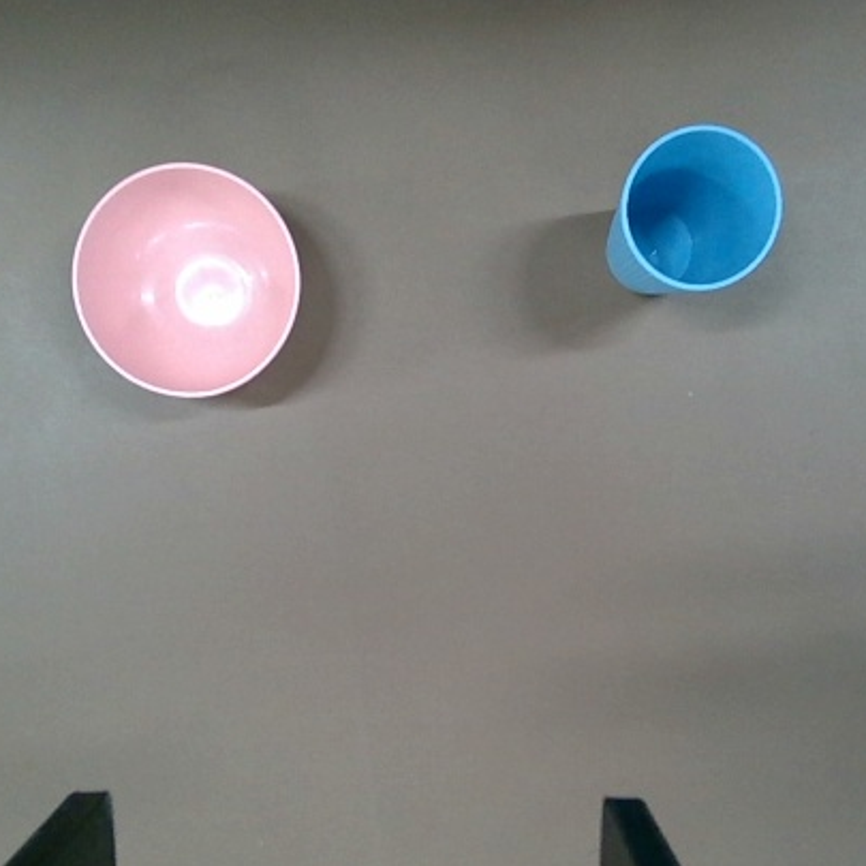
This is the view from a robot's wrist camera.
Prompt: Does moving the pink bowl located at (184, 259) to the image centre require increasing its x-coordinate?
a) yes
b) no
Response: a

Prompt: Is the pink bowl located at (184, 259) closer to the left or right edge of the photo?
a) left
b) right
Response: a

